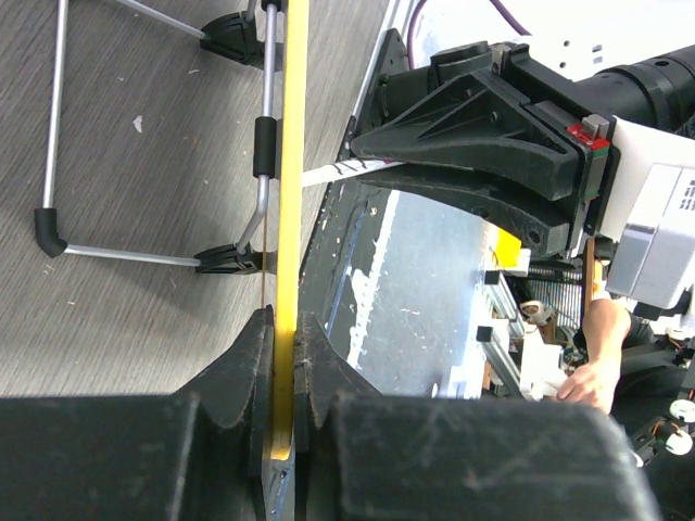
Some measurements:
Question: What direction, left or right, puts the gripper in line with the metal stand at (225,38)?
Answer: left

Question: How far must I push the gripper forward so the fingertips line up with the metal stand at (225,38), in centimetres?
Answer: 25

